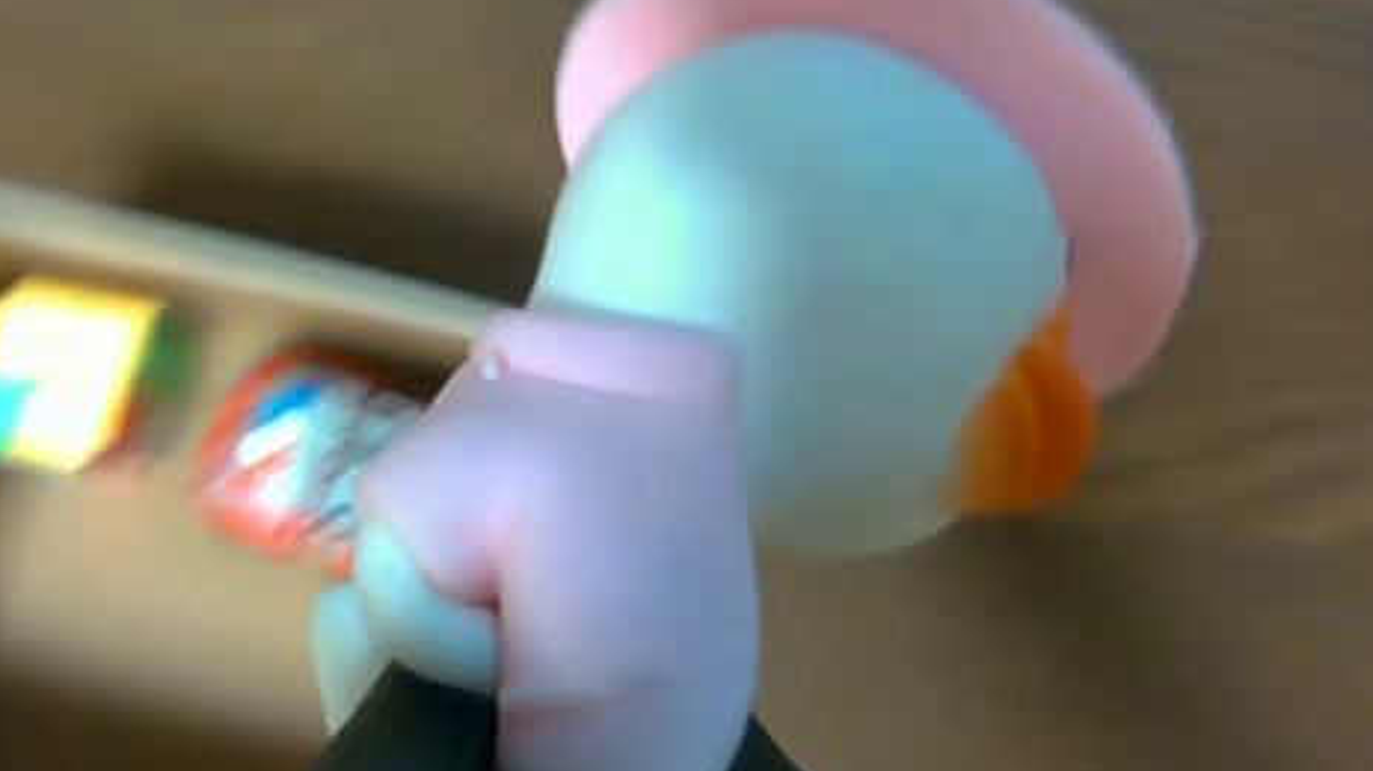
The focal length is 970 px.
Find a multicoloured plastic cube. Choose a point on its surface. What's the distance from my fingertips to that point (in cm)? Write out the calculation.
Where the fingertips would meet: at (546, 622), depth ≈ 9.5 cm
Multicoloured plastic cube: at (72, 366), depth ≈ 30.2 cm
Forward = object depth - fingertip depth = 30.2 - 9.5 = 20.7 cm
Right of the fingertips ≈ -15.0 cm
Down from the fingertips ≈ -0.4 cm
Distance = √(forward² + right² + down²) = √(20.7² + (-15.0)² + (-0.4)²) = 25.6 cm
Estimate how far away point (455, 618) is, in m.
0.073
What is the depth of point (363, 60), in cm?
39.4
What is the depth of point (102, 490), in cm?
34.3
